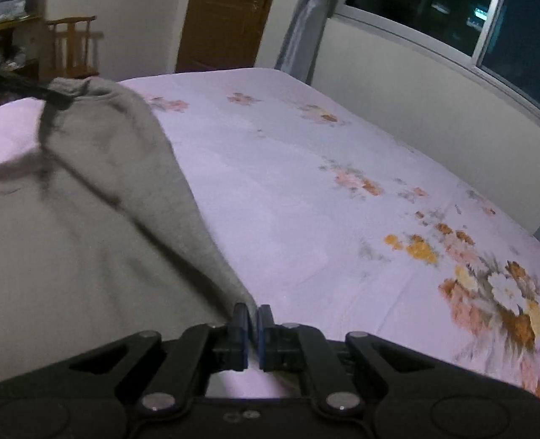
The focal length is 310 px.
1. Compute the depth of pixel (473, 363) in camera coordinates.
34.1 centimeters.
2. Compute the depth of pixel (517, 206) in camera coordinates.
120.1 centimeters.
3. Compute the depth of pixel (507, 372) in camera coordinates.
33.9 centimeters.
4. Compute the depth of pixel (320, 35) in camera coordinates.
154.3 centimeters.
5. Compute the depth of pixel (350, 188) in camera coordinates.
62.1 centimeters.
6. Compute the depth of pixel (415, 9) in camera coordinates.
125.1 centimeters.
